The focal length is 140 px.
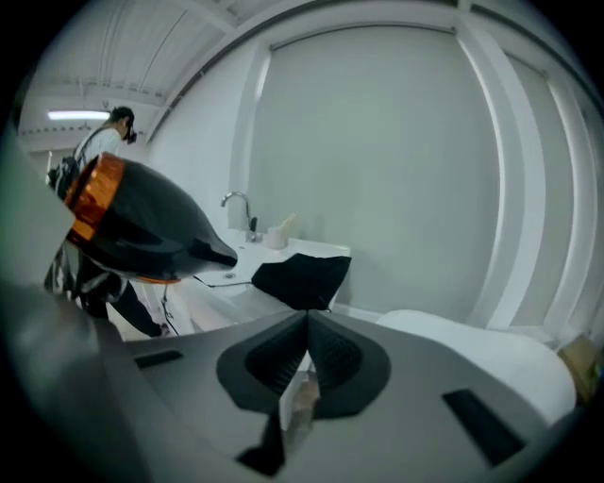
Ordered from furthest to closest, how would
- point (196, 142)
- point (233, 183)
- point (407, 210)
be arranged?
point (196, 142) → point (233, 183) → point (407, 210)

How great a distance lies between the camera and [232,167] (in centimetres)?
80.3

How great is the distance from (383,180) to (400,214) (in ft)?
0.611

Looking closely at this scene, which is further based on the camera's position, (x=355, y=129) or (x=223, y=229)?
(x=223, y=229)

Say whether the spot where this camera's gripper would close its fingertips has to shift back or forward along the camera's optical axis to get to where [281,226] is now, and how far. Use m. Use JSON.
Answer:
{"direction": "forward", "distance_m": 0.515}

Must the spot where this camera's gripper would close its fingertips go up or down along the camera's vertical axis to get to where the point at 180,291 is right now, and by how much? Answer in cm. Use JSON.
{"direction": "down", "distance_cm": 7.4}

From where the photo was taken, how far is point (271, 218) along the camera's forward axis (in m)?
0.885

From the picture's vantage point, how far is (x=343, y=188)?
0.695m

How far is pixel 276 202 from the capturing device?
33.61 inches

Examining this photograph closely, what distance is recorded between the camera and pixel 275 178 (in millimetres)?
833

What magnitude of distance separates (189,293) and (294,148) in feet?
2.808

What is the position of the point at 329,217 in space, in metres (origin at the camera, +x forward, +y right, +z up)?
(0.744, 0.134, 0.123)

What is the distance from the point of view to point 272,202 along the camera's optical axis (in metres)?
0.865

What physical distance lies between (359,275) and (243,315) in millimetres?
649

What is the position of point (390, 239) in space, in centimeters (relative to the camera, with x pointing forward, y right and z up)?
(65.0, 42.8, 0.7)

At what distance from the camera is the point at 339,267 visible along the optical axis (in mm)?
437

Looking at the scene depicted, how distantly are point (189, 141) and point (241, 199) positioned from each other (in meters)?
1.053

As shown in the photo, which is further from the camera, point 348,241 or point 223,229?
point 223,229

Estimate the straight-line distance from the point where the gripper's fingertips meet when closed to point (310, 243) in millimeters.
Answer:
558

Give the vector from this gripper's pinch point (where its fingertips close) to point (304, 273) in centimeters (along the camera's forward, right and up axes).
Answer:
(28.6, 0.6, -3.8)

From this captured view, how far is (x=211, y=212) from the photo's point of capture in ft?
3.016

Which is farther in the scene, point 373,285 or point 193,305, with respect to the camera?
point 373,285

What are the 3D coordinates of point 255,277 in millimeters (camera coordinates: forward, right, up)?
(347, -126, -96)

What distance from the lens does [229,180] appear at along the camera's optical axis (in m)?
0.808

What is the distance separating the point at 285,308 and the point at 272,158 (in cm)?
87.1

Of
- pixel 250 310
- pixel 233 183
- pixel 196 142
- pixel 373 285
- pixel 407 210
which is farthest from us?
pixel 196 142

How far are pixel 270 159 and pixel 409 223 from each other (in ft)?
2.880
